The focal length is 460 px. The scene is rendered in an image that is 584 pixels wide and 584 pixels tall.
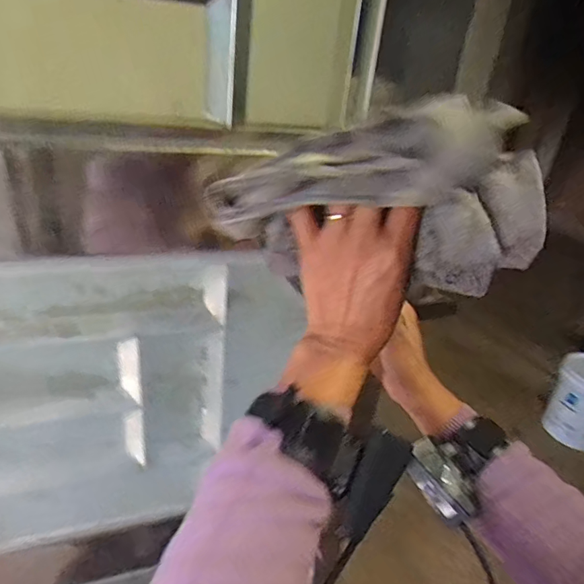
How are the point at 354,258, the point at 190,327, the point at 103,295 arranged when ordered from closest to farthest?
the point at 354,258 → the point at 103,295 → the point at 190,327

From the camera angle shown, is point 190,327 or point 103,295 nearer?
point 103,295

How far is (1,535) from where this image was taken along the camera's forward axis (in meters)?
0.419

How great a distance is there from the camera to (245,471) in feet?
0.876

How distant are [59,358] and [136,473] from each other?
0.497 ft

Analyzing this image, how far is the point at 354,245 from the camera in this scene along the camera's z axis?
0.308m

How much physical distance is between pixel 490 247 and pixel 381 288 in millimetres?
72

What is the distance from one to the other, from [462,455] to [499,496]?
4.1 centimetres

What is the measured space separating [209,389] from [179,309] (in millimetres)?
92

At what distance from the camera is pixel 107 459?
429 mm

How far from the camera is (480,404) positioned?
2183 mm

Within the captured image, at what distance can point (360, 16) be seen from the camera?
0.320m

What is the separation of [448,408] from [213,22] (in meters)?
0.366

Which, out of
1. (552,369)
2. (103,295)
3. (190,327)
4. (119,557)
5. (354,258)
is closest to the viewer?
(354,258)

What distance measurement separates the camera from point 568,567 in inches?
13.21

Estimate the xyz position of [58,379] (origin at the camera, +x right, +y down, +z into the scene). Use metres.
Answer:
(-0.185, 0.069, 0.367)

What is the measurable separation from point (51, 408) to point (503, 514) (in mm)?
372

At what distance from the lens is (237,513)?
0.812ft

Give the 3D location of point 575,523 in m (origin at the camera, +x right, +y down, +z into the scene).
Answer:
(0.212, 0.173, 0.346)

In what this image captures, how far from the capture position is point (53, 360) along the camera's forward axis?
1.176 feet

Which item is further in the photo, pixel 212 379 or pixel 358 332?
pixel 212 379

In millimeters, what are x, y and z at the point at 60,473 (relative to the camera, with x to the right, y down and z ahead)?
(-208, 164, 416)
